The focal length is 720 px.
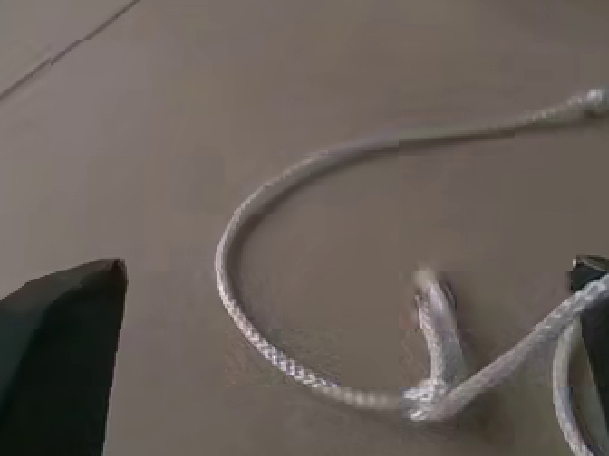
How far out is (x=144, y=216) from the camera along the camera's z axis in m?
0.173

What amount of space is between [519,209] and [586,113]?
3.3cm

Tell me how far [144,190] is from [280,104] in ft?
0.141

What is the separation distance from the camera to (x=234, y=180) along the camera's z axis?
176 mm

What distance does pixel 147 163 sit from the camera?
185mm

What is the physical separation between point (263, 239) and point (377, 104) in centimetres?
5.0

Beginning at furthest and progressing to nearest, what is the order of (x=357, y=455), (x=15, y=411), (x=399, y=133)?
(x=399, y=133)
(x=357, y=455)
(x=15, y=411)

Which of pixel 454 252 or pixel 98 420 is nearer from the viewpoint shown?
pixel 98 420

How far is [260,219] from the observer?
0.167 m

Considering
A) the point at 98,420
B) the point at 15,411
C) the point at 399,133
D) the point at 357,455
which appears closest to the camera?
the point at 15,411

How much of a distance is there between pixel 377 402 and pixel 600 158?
0.077 meters

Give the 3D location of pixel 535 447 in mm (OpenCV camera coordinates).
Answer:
(40, 38, 123)

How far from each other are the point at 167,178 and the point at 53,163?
35 millimetres

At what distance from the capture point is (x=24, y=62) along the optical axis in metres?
0.220

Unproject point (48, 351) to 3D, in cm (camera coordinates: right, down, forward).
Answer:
(-2.6, 1.3, 7.1)

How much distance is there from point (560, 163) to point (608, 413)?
0.084 m

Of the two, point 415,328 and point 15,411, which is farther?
point 415,328

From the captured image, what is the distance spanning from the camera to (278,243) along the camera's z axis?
161 mm

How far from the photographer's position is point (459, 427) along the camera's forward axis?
127mm

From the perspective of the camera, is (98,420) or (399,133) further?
(399,133)

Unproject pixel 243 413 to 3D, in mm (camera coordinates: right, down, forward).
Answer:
(-11, 35, 134)

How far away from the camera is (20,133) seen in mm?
200

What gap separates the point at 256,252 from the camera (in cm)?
16.1
